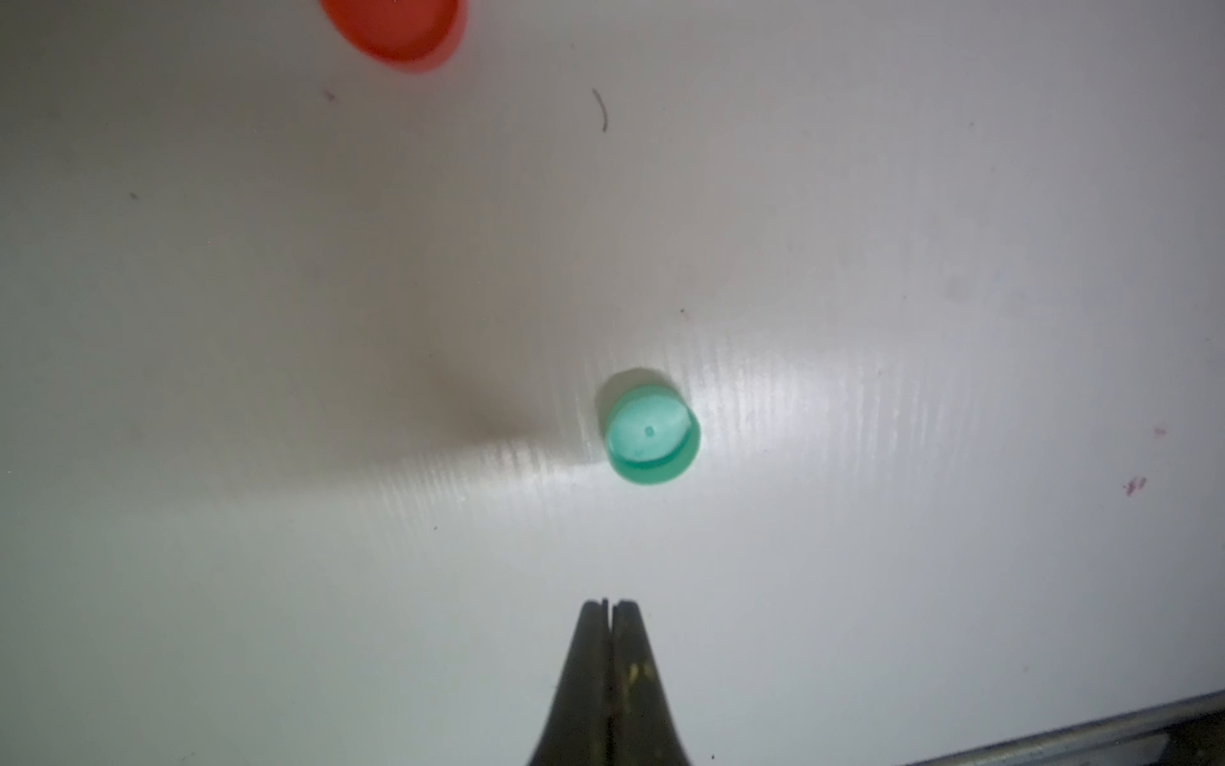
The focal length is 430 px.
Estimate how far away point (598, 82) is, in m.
0.092
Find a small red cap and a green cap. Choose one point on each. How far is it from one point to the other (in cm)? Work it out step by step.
Small red cap: at (410, 33), depth ≈ 8.4 cm
Green cap: at (653, 435), depth ≈ 12.3 cm
Offset in the image plane ≈ 9.4 cm
Depth offset = 12.3 − 8.4 = 3.9 cm
Total distance = √(offset in the image plane² + depth offset²) = √(9.4² + 3.9²) = 10.2 cm
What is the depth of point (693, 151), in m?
0.099
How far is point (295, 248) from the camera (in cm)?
9.8
